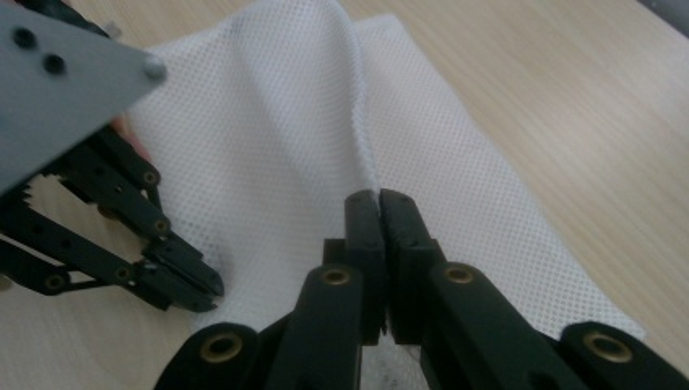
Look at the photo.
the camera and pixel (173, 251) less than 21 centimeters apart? yes
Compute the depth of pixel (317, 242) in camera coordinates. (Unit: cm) 17.3 centimeters
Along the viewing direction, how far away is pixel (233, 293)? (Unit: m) 0.184 meters
